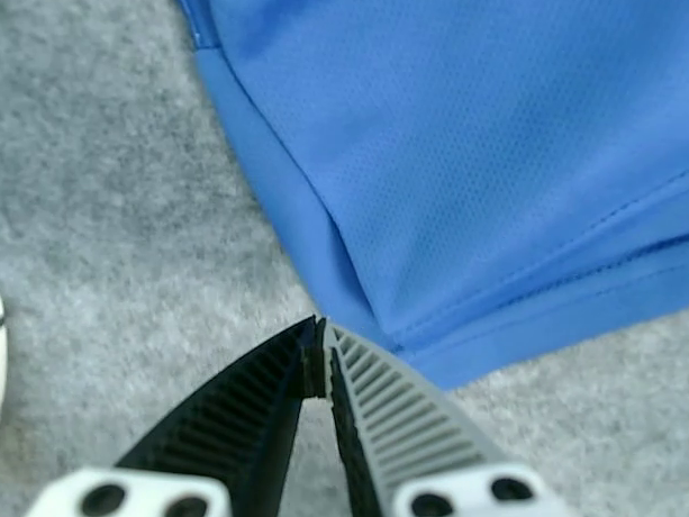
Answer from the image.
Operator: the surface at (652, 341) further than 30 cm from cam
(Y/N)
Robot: N.
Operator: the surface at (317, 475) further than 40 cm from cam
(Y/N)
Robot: N.
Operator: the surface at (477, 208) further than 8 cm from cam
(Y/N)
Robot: Y.
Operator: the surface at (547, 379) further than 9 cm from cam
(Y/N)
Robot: Y.
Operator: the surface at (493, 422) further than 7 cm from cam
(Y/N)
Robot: Y.
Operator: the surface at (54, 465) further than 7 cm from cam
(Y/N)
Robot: Y.
